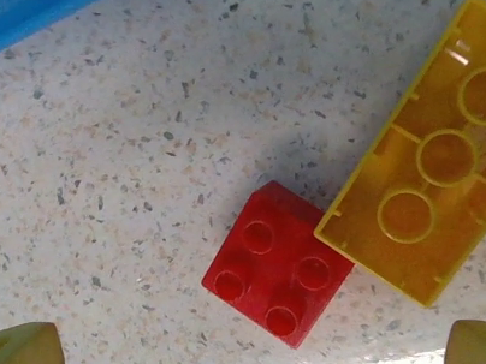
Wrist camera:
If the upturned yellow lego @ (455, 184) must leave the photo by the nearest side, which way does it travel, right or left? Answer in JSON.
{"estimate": "right"}
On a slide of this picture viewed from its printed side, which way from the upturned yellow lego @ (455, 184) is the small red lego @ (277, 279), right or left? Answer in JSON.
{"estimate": "left"}
